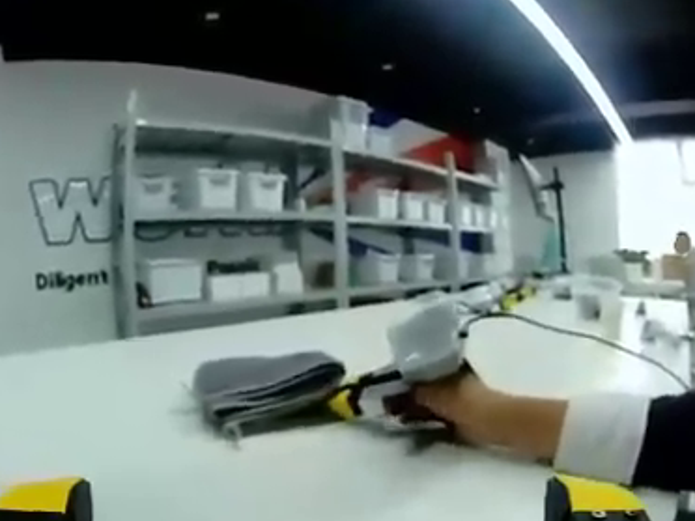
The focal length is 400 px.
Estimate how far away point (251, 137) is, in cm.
246.1
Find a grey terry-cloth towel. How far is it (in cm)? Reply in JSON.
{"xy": [240, 393], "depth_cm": 45.0}
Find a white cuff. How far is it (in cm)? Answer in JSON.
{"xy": [606, 422], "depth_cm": 26.5}
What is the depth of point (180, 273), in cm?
242.0
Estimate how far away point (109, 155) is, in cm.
239.6
